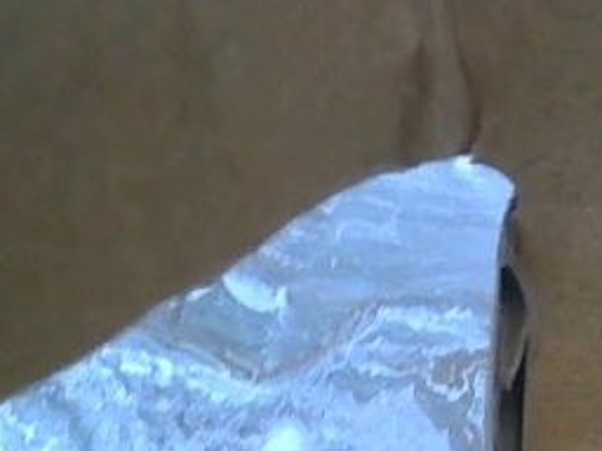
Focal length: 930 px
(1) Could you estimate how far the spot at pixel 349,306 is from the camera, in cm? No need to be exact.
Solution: 33 cm
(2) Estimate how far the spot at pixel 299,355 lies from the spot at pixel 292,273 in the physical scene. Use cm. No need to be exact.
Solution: 4 cm
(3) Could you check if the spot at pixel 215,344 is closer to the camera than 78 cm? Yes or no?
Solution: yes
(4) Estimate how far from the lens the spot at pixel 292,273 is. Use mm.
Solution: 348 mm
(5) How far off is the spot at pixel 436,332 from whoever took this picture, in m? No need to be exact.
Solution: 0.32 m
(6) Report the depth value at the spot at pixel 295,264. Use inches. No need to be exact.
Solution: 14 in
